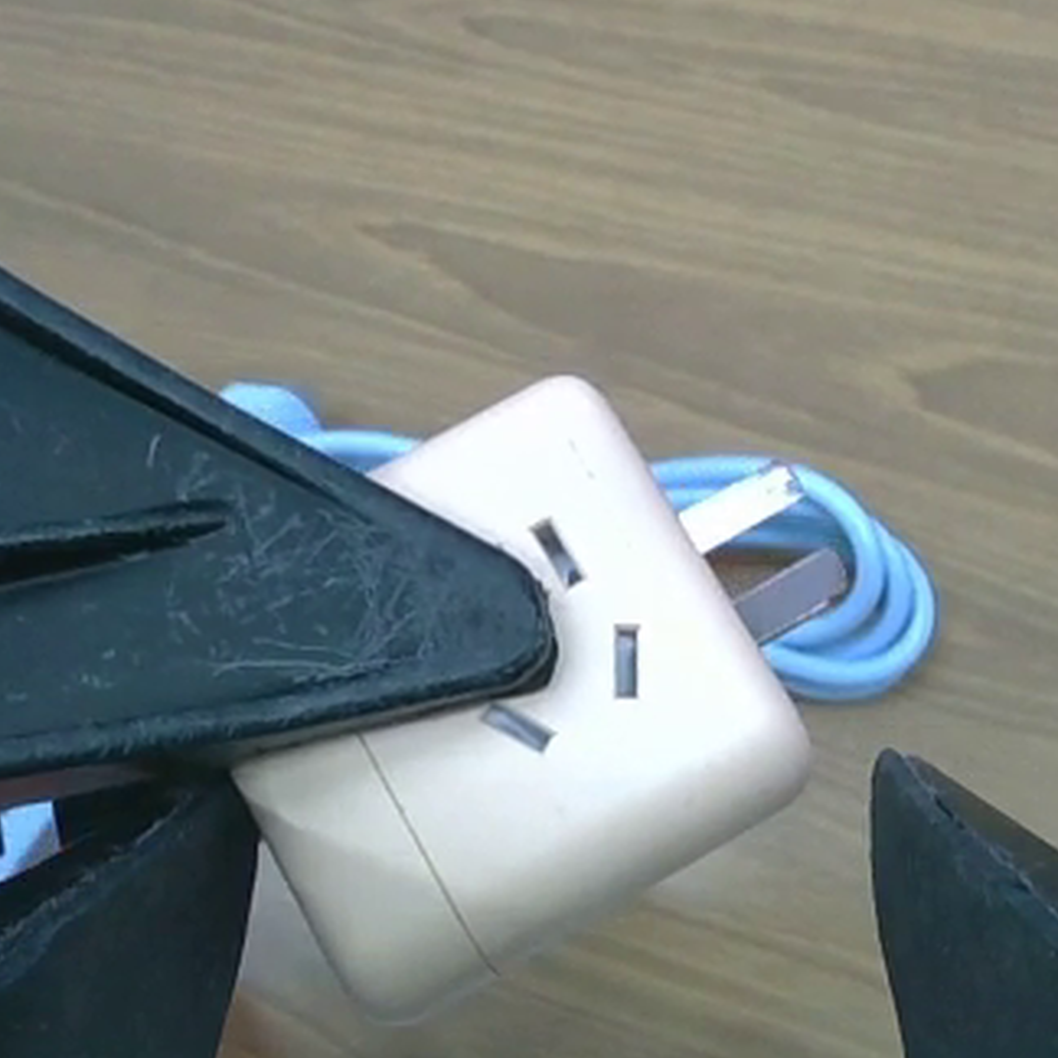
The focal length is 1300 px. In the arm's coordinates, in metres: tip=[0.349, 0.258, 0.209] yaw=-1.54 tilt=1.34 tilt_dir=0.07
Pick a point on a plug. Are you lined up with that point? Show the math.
Plug: pixel (445, 847)
Going straight down, the gripper lands at: (562, 796)
Error right in the image ~ -0.009 m
Error up in the image ~ -0.010 m
Image right, in the arm's axes = (cos(yaw), sin(yaw)) = (cos(-1.54), sin(-1.54)) = (0.031, -1.000)
Image up, in the arm's axes = (-sin(yaw), cos(yaw)) = (1.000, 0.031)
Move = error right * image right + error up * image up = -0.009 * (0.031, -1.000) + (-0.010) * (1.000, 0.031) = (-0.010, 0.009) m
Goal = tip + move = (0.349, 0.258) + (-0.010, 0.009) = (0.339, 0.267) m
Distance to move = sqrt((-0.010)**2 + 0.009**2) = 0.013 m
Lined up (within 0.02 m)? 0.013 < 0.02, so yes
